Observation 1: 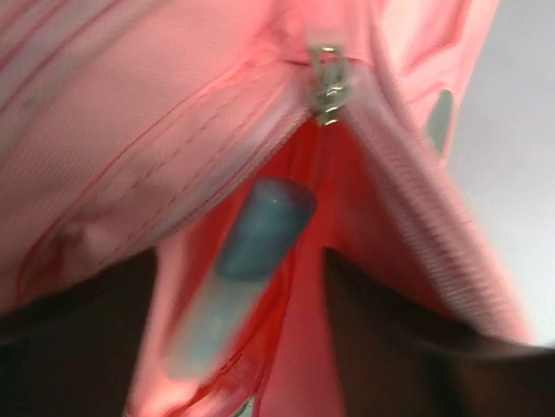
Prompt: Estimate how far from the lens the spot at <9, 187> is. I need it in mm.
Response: The spot at <9, 187> has a depth from the camera of 86mm.

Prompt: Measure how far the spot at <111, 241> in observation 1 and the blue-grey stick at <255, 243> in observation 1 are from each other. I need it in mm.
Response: As the crow flies, the spot at <111, 241> in observation 1 to the blue-grey stick at <255, 243> in observation 1 is 42mm.

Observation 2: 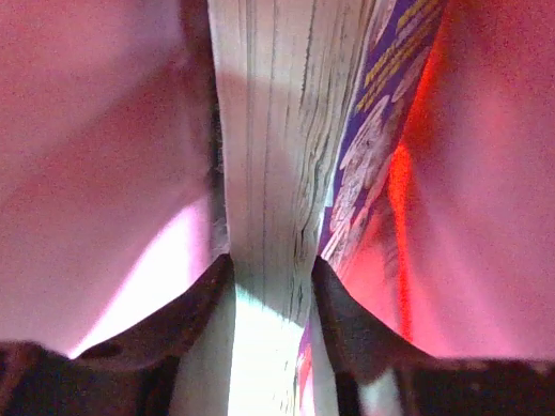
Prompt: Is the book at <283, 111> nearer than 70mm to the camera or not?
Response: nope

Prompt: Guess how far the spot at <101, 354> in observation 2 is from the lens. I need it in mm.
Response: Looking through the camera, the spot at <101, 354> in observation 2 is about 72mm away.

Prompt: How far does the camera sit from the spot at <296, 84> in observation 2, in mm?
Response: The estimated depth of the spot at <296, 84> in observation 2 from the camera is 101mm.

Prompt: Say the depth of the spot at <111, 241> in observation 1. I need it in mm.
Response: Looking through the camera, the spot at <111, 241> in observation 1 is about 99mm away.

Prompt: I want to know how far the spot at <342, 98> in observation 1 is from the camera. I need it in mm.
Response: The photo places the spot at <342, 98> in observation 1 at a depth of 94mm.

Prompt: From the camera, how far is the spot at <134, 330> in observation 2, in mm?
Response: The estimated depth of the spot at <134, 330> in observation 2 from the camera is 87mm.

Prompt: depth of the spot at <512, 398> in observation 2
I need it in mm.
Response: The camera's distance to the spot at <512, 398> in observation 2 comes out to 31mm.

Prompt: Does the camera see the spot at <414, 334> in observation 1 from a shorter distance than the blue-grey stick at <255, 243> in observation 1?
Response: yep

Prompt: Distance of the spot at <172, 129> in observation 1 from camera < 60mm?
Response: nope

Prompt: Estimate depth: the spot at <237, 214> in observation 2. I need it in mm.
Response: The camera is separated from the spot at <237, 214> in observation 2 by 125mm.

